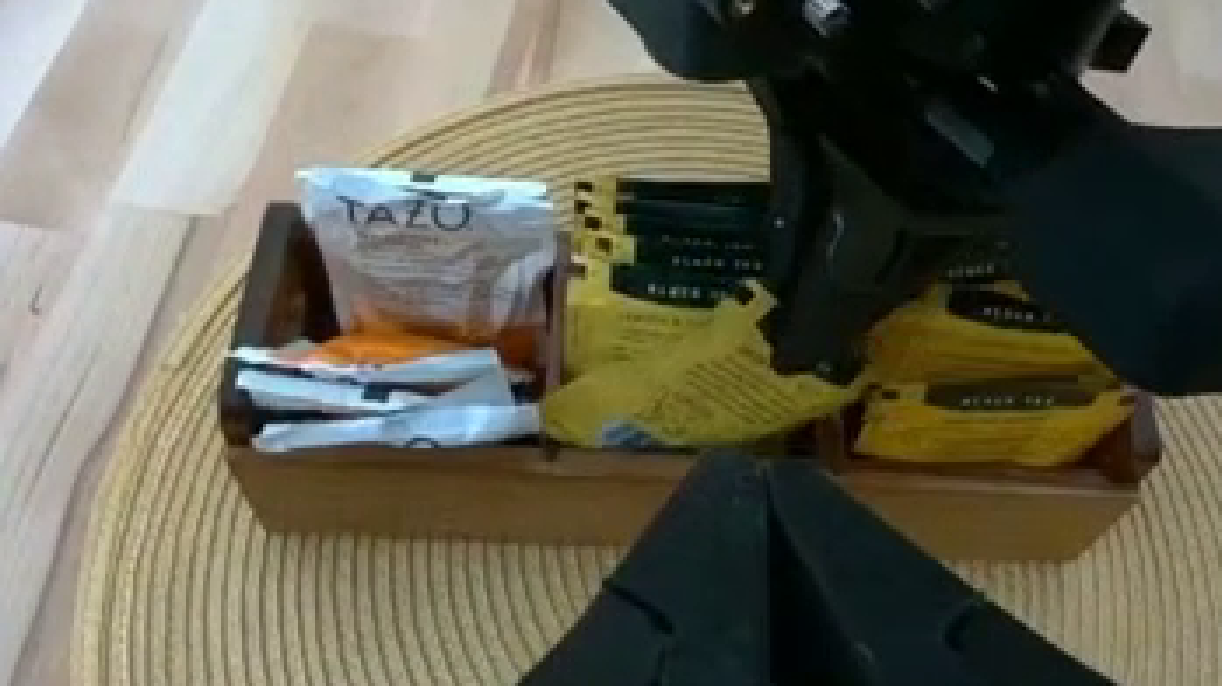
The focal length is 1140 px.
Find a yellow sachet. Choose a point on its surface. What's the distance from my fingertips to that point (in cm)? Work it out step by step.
Where the fingertips would meet: at (772, 503), depth ~ 11.0 cm
Yellow sachet: at (1034, 421), depth ~ 28.9 cm
Forward = object depth - fingertip depth = 28.9 - 11.0 = 17.9 cm
Right of the fingertips ~ 8.3 cm
Down from the fingertips ~ 1.1 cm
Total distance = sqrt(forward**2 + right**2 + down**2) = sqrt(17.9**2 + 8.3**2 + 1.1**2) = 19.8 cm
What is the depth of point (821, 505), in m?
0.091
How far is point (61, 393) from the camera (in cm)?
34.7
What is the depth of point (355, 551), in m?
0.326
